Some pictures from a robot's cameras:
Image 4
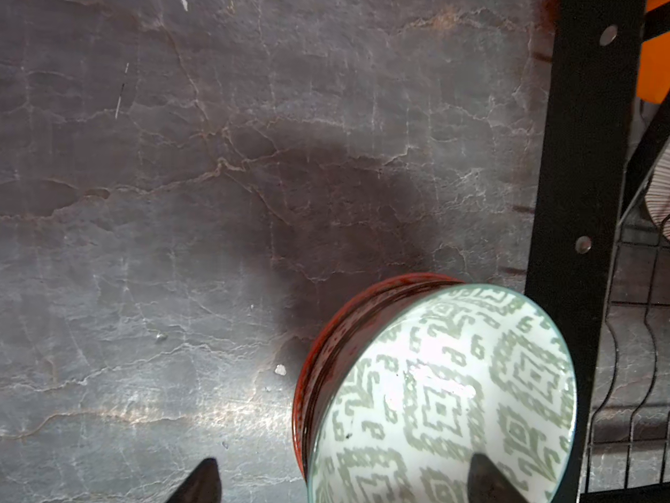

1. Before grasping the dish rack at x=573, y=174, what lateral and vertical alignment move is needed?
That's 119 millimetres right and 45 millimetres up.
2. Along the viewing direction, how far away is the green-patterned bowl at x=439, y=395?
Somewhere near 185 millimetres.
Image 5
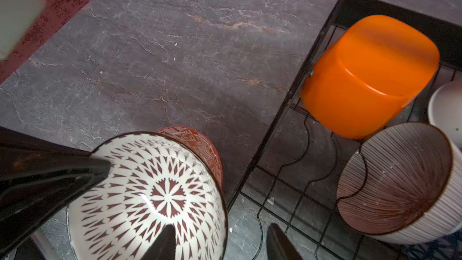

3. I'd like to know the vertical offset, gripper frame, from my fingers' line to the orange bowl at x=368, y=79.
That's 46 millimetres up, gripper frame.
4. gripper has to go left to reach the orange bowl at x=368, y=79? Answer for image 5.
no
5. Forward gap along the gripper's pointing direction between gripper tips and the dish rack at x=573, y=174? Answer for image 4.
About 125 millimetres, forward only.
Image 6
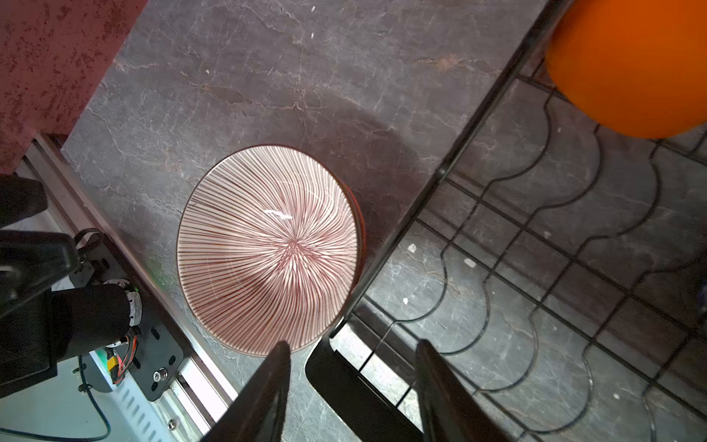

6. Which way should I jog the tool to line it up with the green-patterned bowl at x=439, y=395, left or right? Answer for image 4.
Confirmed: right.
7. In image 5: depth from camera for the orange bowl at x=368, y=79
180 millimetres, roughly.
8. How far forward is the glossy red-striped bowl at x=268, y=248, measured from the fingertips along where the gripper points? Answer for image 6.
Around 97 millimetres to go.
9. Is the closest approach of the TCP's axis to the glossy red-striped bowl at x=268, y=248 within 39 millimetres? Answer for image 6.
no
